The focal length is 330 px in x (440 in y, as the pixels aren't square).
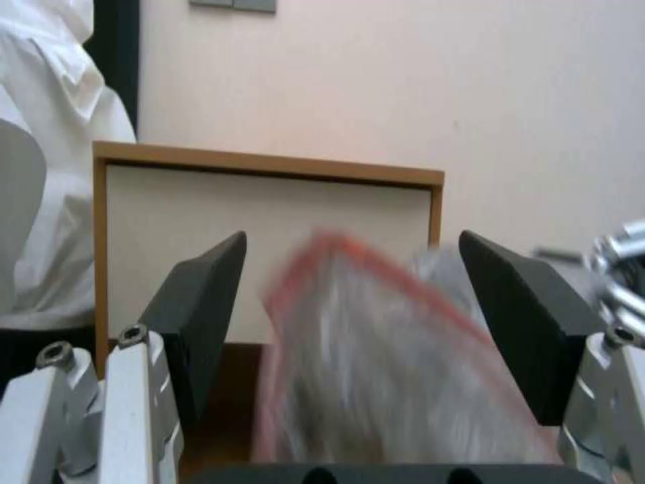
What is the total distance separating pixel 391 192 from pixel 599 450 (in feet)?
1.024

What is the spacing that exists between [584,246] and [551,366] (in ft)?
2.853

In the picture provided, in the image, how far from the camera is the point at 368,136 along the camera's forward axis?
693 millimetres

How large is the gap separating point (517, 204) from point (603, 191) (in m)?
0.211

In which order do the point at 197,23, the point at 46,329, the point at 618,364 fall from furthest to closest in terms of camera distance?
the point at 197,23 > the point at 46,329 > the point at 618,364

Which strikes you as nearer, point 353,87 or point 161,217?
point 161,217

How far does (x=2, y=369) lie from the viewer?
0.340m

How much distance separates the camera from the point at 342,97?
26.82 inches

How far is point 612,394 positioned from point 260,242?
0.326 m

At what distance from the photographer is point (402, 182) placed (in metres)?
0.361

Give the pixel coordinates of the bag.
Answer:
(382, 364)

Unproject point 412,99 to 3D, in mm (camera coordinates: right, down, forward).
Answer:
(185, -232, 695)

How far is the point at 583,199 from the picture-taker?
75.0 centimetres

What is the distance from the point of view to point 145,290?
36.0 centimetres

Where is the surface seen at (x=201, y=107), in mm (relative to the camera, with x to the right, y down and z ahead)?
(-247, -208, 656)

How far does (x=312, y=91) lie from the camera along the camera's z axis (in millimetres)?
674

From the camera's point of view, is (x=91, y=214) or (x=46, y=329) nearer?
(x=46, y=329)

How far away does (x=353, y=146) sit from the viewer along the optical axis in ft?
2.271
